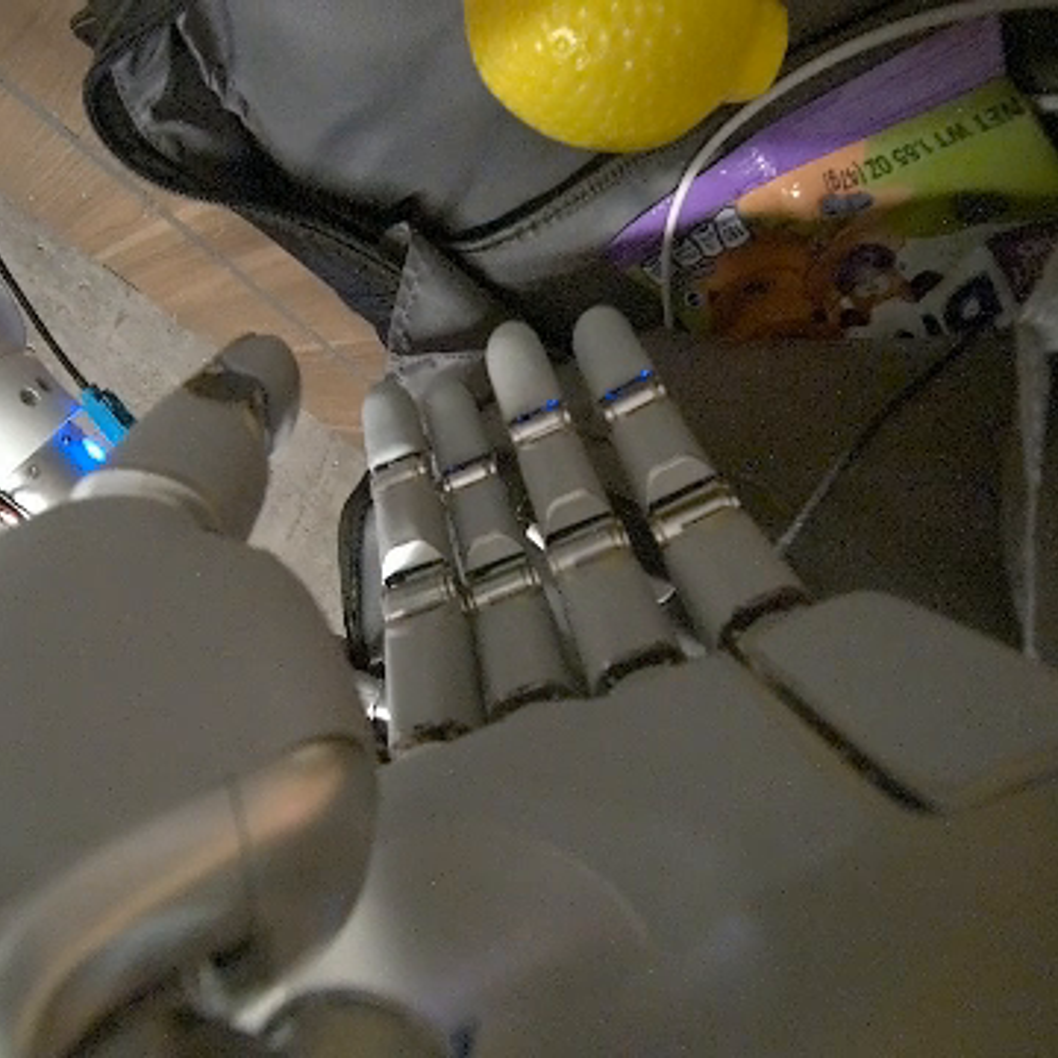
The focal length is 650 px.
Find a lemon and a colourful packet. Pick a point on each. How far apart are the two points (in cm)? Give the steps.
Lemon: pixel (612, 72), depth: about 17.0 cm
Colourful packet: pixel (874, 221), depth: about 22.4 cm
Gap in the image plane: about 10.4 cm
Depth gap = 22.4 - 17.0 = 5.4 cm
Distance = sqrt(gap in the image plane^2 + depth gap^2) = sqrt(10.4^2 + 5.4^2) = 11.7 cm
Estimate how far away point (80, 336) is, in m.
0.732
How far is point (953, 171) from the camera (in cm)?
19.9
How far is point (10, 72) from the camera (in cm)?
45.8
